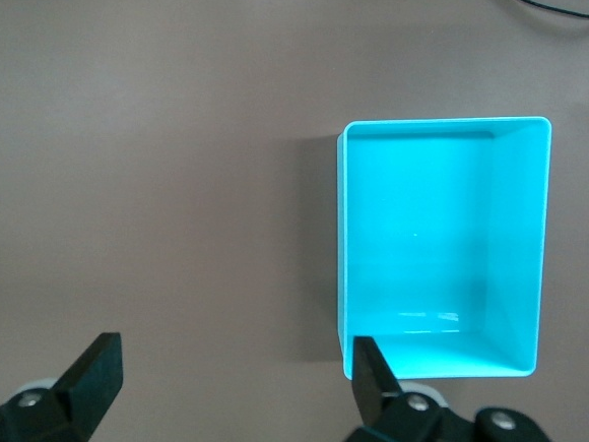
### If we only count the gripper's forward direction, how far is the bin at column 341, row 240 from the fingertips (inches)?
About 14.3 inches, forward only.

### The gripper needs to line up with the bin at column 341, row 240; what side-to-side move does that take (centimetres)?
11.6 centimetres to the right or so.

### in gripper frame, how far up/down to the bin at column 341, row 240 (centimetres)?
You'd move 3.7 centimetres down.

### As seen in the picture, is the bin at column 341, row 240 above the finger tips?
Yes.

